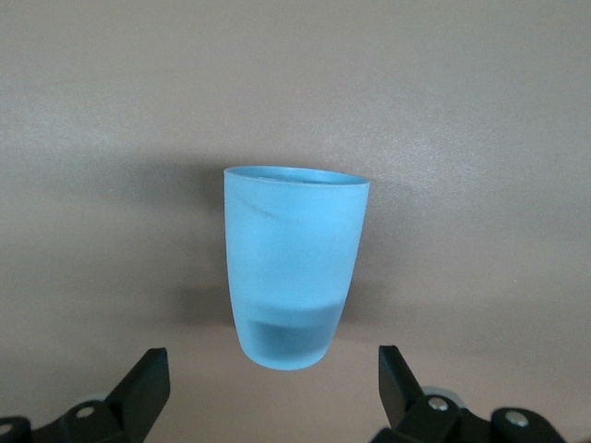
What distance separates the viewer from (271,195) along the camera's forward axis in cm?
16.5

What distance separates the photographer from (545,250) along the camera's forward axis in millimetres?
226

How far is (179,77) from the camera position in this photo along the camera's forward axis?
0.224 m

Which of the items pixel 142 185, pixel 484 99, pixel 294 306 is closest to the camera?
pixel 294 306

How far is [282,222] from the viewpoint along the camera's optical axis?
0.545 feet

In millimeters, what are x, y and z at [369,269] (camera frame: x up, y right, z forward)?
(-31, 47, 234)

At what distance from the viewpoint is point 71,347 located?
0.255m

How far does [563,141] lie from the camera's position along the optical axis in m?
0.215

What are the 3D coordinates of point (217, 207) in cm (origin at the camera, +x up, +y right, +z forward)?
(1.0, -5.3, 23.5)

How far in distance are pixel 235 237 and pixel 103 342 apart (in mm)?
151

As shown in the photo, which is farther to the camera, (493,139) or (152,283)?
(152,283)

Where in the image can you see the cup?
[294, 267]

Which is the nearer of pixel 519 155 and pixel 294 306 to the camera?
pixel 294 306

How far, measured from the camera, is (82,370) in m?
0.257

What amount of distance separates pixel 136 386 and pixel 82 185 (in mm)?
168

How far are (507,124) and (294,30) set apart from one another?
0.142 meters

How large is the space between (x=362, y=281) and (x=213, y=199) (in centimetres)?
11.1

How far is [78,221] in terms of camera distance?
0.241 meters
